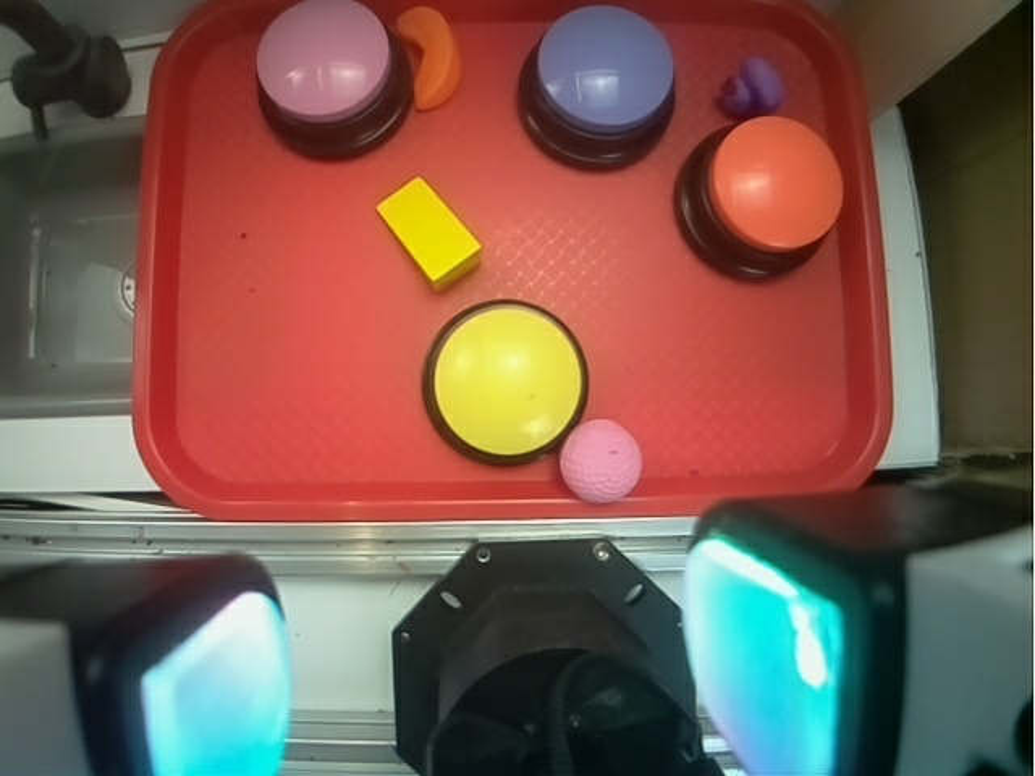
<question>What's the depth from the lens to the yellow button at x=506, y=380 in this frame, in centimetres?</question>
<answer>It's about 25.5 cm away.</answer>
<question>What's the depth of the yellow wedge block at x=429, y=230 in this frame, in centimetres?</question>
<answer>It's about 27.4 cm away.</answer>
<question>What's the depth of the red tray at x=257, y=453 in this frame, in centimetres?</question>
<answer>It's about 28.8 cm away.</answer>
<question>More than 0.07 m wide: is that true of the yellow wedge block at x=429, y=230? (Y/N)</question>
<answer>N.</answer>
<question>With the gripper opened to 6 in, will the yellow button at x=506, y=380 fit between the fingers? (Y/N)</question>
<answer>Y.</answer>
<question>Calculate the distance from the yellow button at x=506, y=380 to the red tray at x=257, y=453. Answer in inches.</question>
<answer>About 5.7 in, straight-line.</answer>
